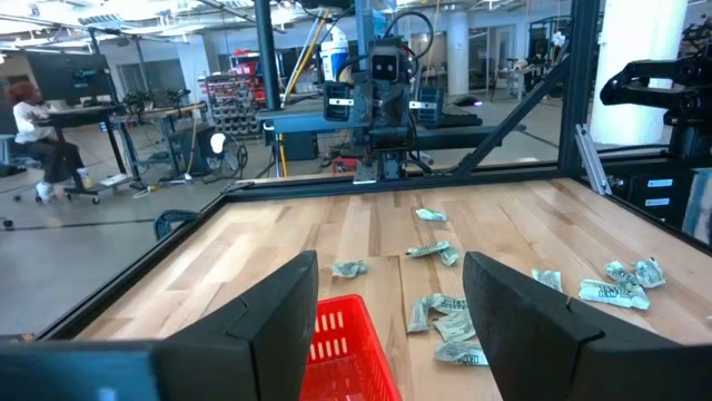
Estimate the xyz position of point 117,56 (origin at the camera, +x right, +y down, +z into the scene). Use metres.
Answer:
(-2.181, -1.332, 3.217)

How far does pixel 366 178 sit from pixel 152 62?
11.412ft

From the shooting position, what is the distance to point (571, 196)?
0.472 m

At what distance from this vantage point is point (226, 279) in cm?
38.4

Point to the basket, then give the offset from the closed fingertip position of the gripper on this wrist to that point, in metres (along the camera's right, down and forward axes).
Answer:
(338, 345), offset (-0.026, 0.092, 0.173)

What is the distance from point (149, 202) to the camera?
9.046ft

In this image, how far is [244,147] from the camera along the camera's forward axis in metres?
3.175

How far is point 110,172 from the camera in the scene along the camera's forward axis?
3.295 m

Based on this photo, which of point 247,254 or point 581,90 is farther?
point 581,90

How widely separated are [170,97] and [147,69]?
1.005 feet

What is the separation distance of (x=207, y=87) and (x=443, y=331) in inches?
136.83

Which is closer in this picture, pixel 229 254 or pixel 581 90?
pixel 229 254

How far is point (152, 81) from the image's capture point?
3.280 m

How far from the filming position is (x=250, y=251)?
0.431 m

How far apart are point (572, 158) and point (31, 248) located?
291.8cm

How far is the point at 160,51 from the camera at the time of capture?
3.207 meters

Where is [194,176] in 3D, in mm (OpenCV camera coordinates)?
(-1476, -246, 3214)

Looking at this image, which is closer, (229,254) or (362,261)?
(362,261)
